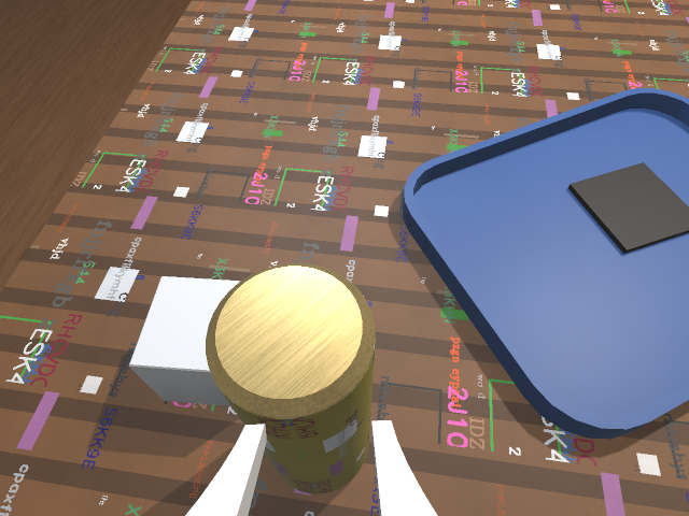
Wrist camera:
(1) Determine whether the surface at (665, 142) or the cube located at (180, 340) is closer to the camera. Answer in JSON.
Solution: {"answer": "cube located at (180, 340)"}
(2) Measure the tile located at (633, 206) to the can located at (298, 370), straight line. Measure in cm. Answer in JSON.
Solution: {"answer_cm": 30.0}
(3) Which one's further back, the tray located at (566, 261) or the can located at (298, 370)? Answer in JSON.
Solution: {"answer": "tray"}
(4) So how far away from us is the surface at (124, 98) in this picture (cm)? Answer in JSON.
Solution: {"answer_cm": 163.6}
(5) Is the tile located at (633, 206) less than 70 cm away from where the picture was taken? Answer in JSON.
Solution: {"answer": true}
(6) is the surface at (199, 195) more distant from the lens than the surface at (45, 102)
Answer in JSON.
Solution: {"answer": false}
